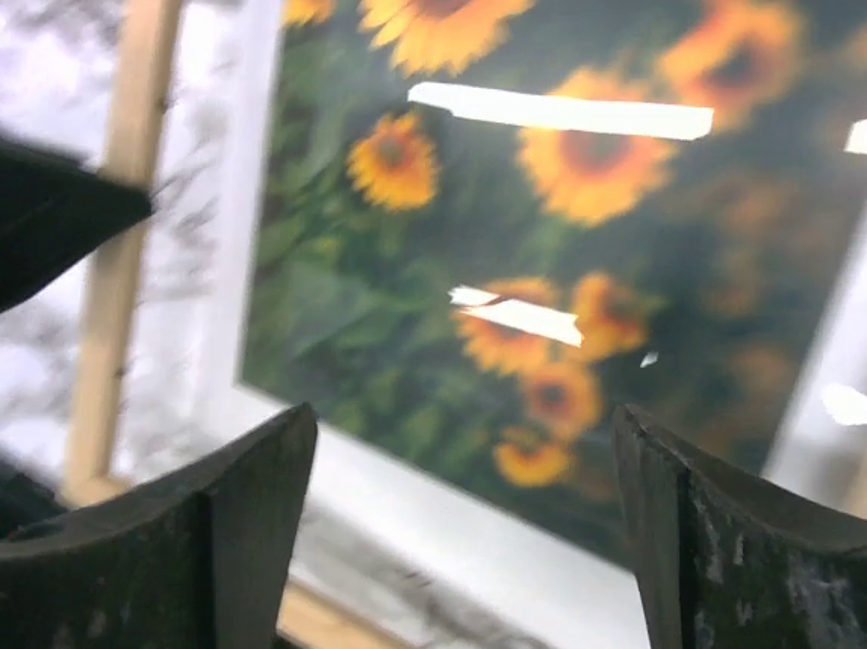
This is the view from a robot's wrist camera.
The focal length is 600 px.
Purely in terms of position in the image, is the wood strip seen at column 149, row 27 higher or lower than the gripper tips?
higher

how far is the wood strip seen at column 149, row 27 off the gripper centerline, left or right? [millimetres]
135 mm left

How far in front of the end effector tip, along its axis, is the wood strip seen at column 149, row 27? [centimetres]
17.7 cm

